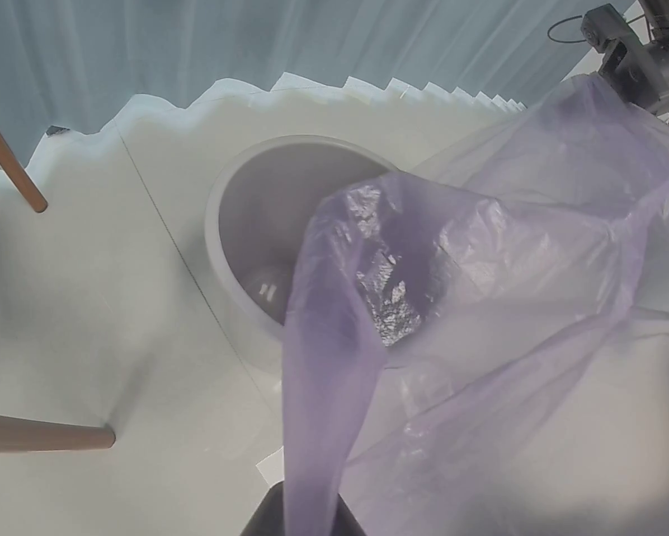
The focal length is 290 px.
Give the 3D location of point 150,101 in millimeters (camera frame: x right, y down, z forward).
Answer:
(-389, -394, 544)

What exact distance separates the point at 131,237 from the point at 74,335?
18.1cm

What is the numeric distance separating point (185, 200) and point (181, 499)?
1.579 ft

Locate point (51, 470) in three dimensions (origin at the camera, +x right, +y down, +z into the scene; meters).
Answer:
(-0.364, 0.243, 0.202)

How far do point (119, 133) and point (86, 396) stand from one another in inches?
21.08

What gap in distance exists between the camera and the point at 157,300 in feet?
1.24

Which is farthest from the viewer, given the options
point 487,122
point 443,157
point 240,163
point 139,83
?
point 487,122

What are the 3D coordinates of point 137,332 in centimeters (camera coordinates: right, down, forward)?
(-27.6, 8.1, 34.2)

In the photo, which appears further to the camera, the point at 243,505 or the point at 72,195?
the point at 72,195

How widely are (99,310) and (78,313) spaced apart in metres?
0.03

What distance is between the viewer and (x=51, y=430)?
14.9 centimetres

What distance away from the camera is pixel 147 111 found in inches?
21.62

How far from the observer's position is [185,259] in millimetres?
426

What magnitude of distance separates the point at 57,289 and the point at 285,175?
38.3cm

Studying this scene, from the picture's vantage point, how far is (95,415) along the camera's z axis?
0.869 feet

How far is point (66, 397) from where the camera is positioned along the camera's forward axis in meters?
0.26

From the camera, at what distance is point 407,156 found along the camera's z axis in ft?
2.60

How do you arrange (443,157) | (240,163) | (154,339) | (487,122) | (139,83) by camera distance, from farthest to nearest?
1. (487,122)
2. (443,157)
3. (139,83)
4. (154,339)
5. (240,163)

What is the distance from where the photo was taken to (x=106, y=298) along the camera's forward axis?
1.142ft

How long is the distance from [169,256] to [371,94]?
82.5 centimetres

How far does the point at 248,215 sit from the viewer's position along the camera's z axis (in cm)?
30.3

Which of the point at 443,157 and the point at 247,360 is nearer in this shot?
the point at 247,360

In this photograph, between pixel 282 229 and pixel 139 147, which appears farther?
pixel 139 147
